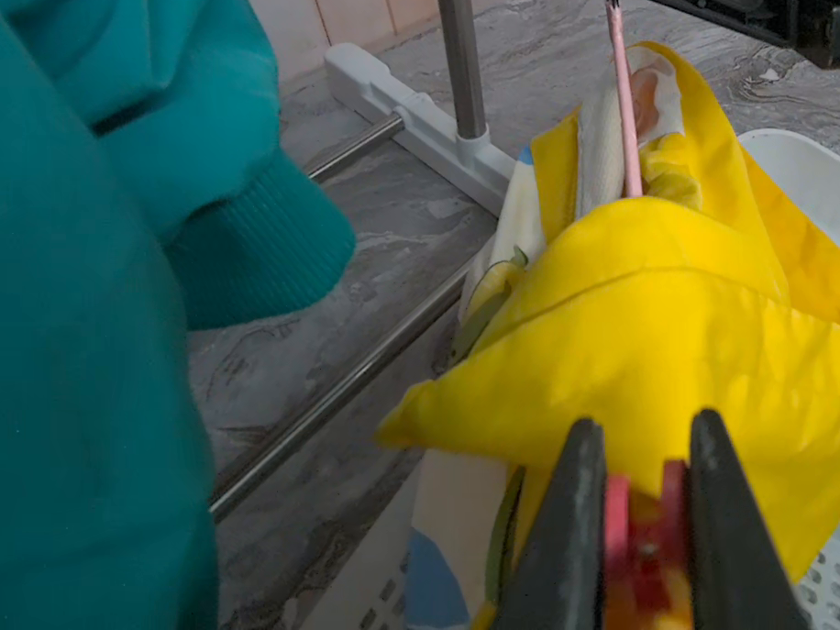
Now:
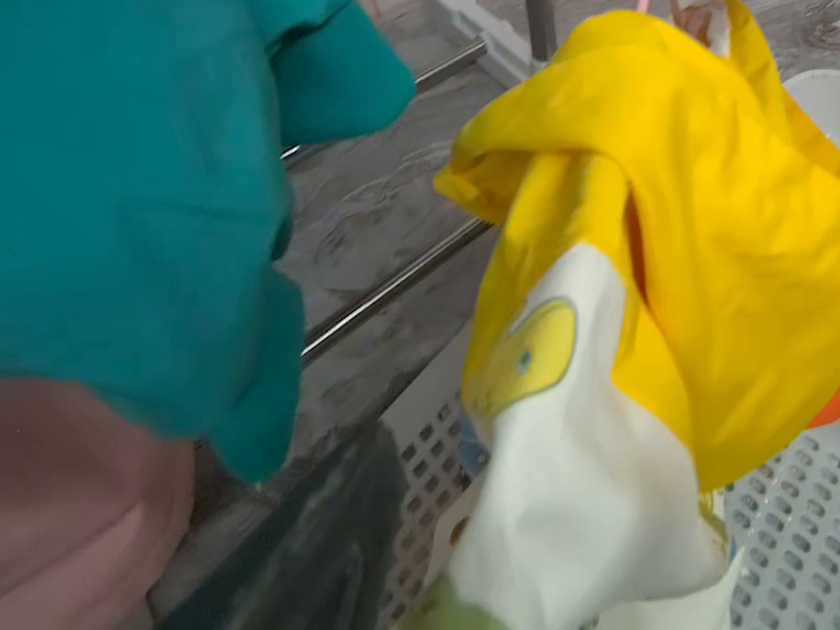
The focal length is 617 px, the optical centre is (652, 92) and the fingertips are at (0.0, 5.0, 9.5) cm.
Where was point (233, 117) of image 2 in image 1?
[127, 390]
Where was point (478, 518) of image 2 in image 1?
out of view
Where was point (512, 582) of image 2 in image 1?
out of view
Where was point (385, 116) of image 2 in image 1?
[320, 286]
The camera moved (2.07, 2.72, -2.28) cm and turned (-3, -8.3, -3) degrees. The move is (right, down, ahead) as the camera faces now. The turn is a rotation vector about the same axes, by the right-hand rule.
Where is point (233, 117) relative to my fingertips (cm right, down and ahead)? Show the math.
In image 1: (127, 390)
Lens distortion: small
Without the rotation = (127, 390) rotated by (3, 8.3, 3) degrees = (262, 301)
Shift in y = 301 - 117 = 184 px
Pixels from centre = 301 - 92 = 209 px
Depth = (focal length * move down - pixels from centre * move ahead) / shift = (617 * 2.72 - 209 * (-2.28)) / 184 = (1678.24 - (-476.52)) / 184 = 2154.76 / 184 = 11.7 cm
Right of the camera = (x - centre x) * depth / focal length = (233 - 652) * 11.7 / 617 = -7.9 cm
Down from the camera = (y - centre y) * depth / focal length = (117 - 92) * 11.7 / 617 = 0.5 cm
From the fingertips = (right, down, depth) - fingertips = (-7.9, 0.5, 11.7) - (0.0, 5.0, 9.5) = (-7.9, -4.5, 2.2) cm
Between the fingers? no
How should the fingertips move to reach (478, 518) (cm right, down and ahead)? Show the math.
In image 1: out of view, so can't triangulate
Depth: about 10.2 cm
Right of the camera: about -2.9 cm
Down from the camera: about 6.6 cm
From the fingertips = (right, down, depth) - fingertips = (-2.9, 6.6, 10.2) - (0.0, 5.0, 9.5) = (-2.9, 1.6, 0.7) cm
Between the fingers? maybe
